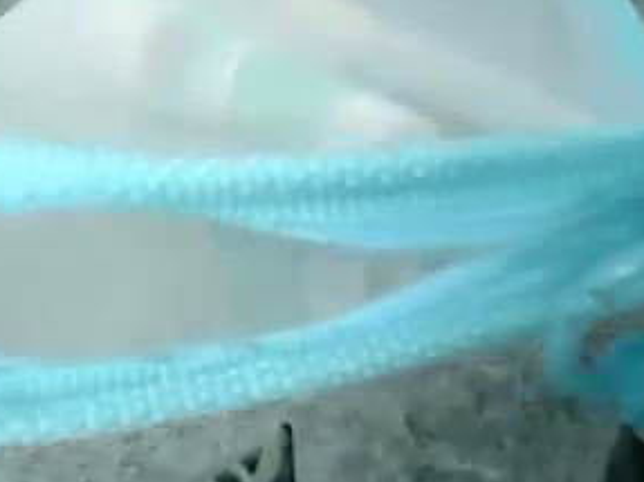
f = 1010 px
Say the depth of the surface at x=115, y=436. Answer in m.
about 0.213 metres
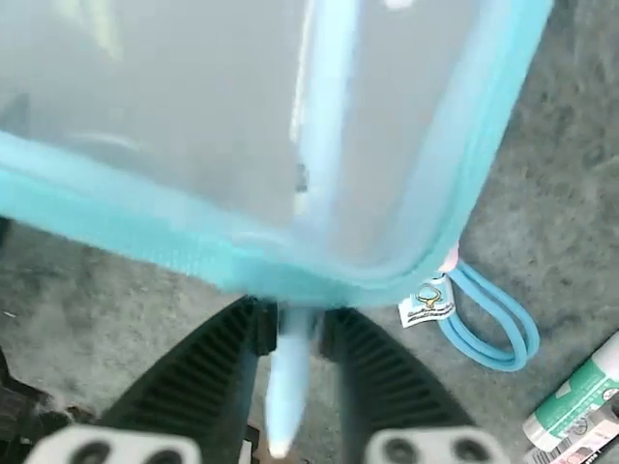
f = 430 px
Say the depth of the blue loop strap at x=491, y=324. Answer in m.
about 0.234 metres
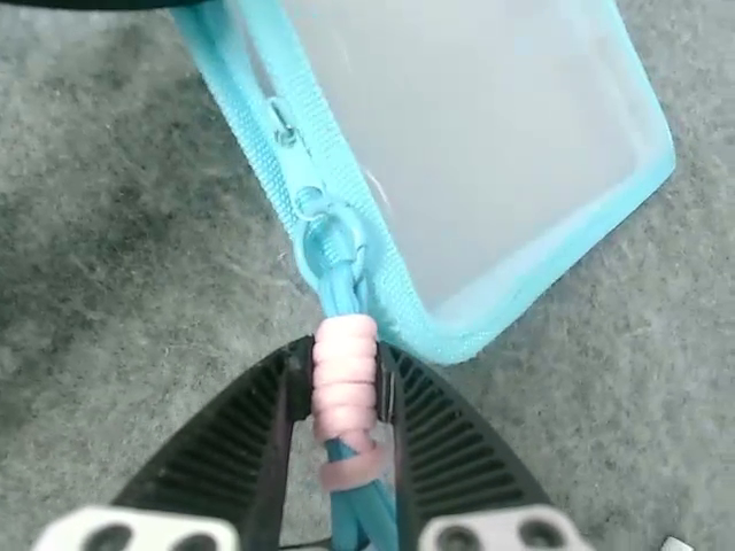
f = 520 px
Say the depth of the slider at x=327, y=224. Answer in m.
about 0.157 metres
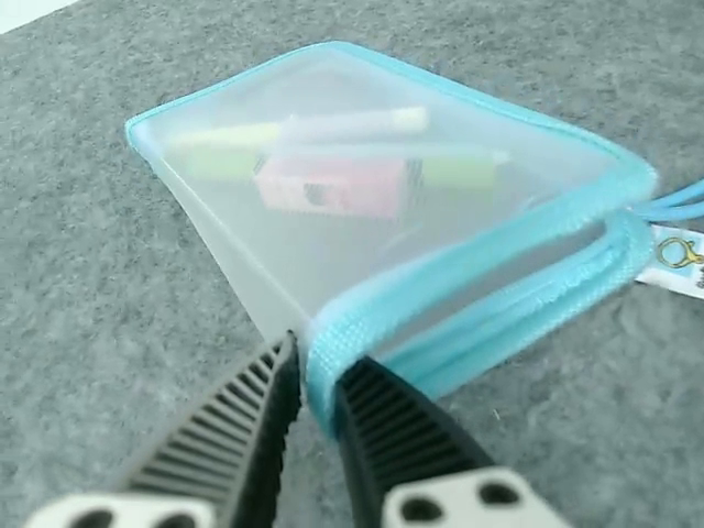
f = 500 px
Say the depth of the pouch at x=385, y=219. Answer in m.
about 0.192 metres
